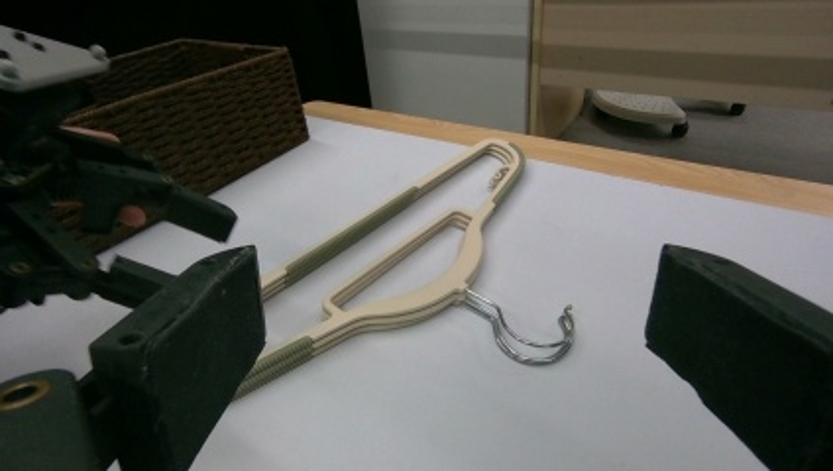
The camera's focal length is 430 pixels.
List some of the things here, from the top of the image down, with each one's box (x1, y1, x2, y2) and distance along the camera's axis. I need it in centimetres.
brown wicker basket: [55, 39, 308, 251]; 46.4 cm
beige clothes hanger: [236, 139, 574, 398]; 31.5 cm

